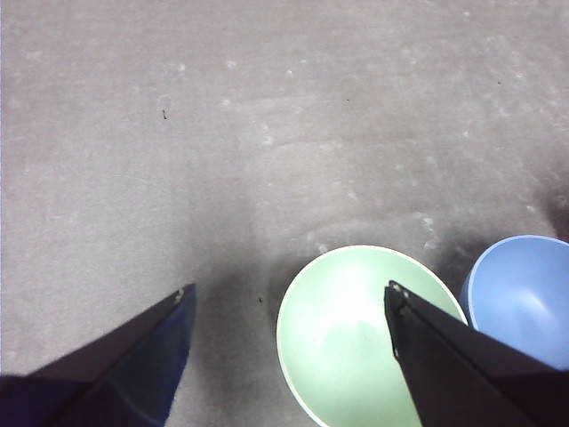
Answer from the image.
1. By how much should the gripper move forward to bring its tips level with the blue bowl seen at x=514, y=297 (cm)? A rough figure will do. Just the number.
23
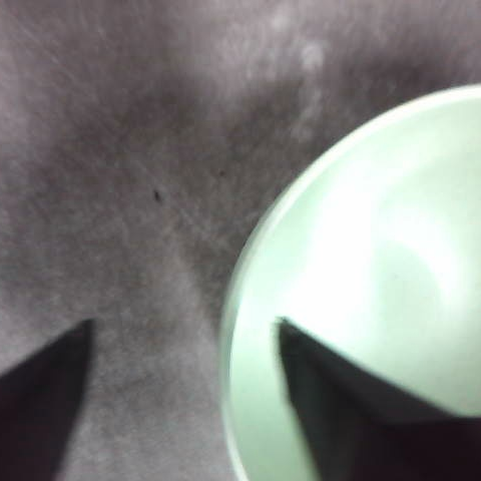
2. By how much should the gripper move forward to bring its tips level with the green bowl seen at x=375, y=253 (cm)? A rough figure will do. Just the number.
6
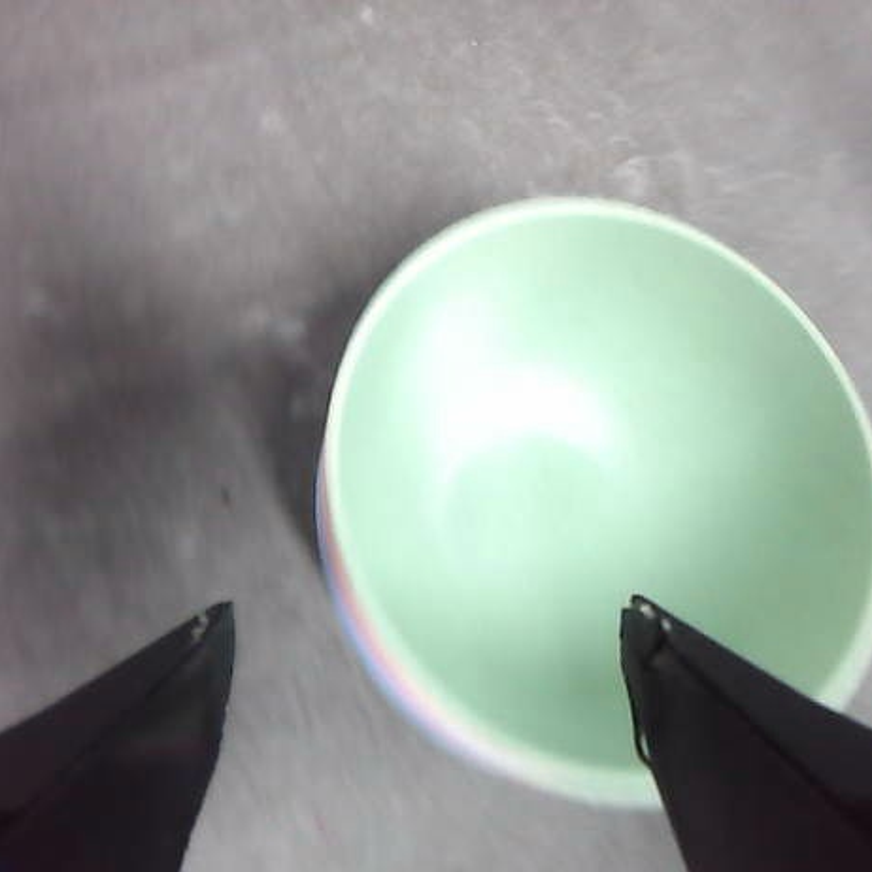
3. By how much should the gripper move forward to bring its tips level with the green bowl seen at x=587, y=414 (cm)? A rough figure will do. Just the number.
18
